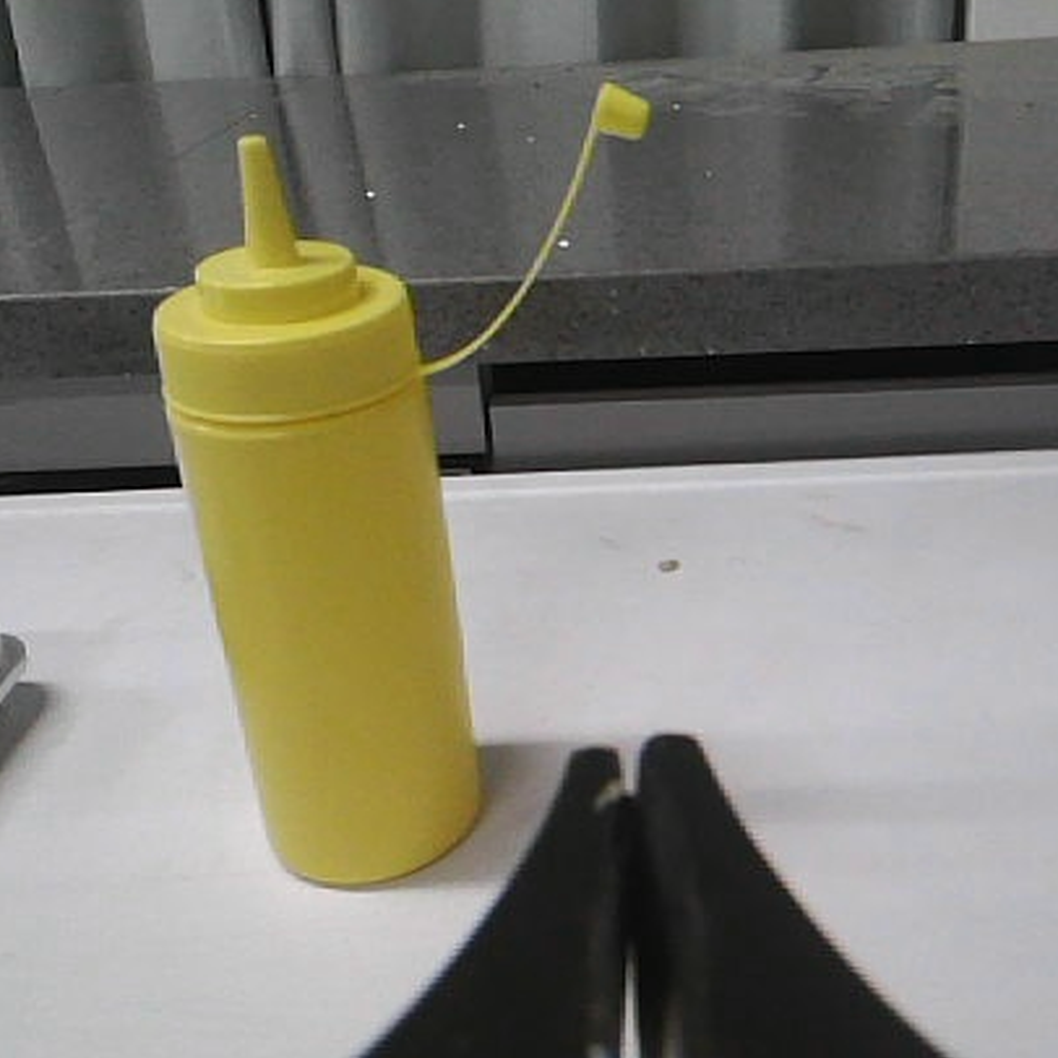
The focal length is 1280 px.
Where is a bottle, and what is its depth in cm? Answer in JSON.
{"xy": [290, 360], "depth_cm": 29.3}
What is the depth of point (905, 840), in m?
0.370
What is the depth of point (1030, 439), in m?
0.600
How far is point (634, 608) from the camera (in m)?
0.491
